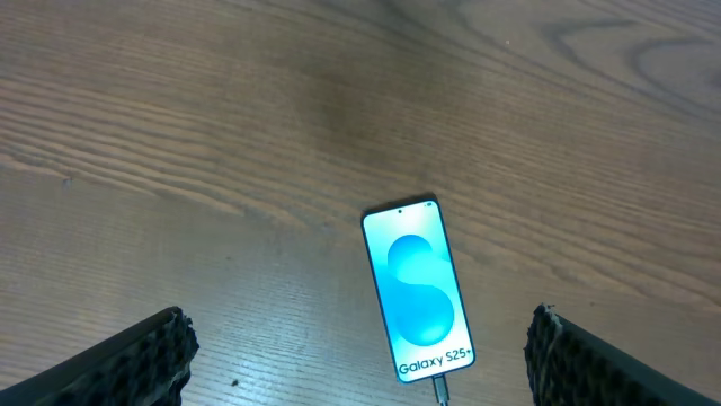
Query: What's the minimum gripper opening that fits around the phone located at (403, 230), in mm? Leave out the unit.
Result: 74
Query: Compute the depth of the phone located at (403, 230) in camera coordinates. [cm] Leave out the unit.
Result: 33.5
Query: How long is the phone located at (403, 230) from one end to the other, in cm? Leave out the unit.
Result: 16.1
